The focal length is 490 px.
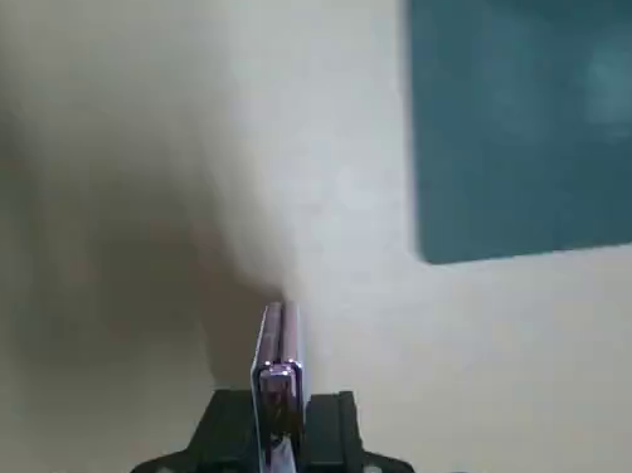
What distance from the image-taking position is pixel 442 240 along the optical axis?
0.841 feet

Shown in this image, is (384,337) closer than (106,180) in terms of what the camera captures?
No

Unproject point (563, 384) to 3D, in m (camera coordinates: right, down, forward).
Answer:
(0.142, 0.085, 0.274)

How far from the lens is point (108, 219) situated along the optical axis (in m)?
0.236

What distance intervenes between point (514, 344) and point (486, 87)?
0.455ft

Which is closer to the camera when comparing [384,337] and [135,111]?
[135,111]

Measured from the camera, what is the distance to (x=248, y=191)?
0.794ft

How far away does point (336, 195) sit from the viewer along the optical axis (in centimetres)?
24.7

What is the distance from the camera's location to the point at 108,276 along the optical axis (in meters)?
0.239

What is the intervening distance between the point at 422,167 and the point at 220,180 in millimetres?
101

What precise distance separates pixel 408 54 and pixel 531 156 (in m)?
0.083

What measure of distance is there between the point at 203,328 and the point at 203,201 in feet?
0.213

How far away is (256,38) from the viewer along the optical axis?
0.769 feet

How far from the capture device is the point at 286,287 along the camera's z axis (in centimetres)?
25.0

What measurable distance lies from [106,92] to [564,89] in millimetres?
227

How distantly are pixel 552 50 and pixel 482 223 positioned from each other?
9.3cm

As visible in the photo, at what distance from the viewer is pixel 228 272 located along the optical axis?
9.68 inches

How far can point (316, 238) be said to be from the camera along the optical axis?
24.9 cm

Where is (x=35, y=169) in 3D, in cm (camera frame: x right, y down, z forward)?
(-13.2, -3.2, 23.0)

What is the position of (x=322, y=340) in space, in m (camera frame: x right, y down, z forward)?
(0.004, 0.055, 0.255)

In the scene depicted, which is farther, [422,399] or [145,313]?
[422,399]
